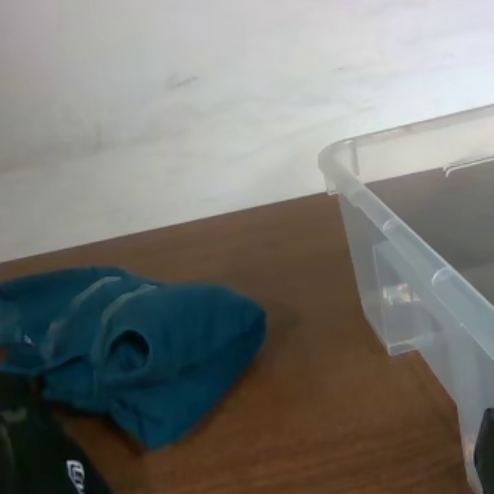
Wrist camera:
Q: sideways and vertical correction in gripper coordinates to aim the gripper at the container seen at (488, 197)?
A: 18.9 cm right; 4.4 cm down
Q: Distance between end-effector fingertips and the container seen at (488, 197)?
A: 35.1 cm
